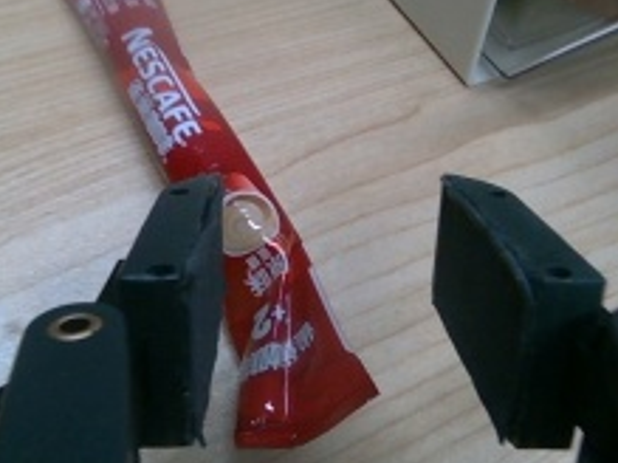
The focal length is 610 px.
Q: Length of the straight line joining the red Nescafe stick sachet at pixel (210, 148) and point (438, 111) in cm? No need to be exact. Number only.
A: 8
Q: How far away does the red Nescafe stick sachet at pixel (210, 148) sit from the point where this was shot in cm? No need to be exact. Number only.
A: 14
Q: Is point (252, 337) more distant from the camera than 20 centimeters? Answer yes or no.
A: no
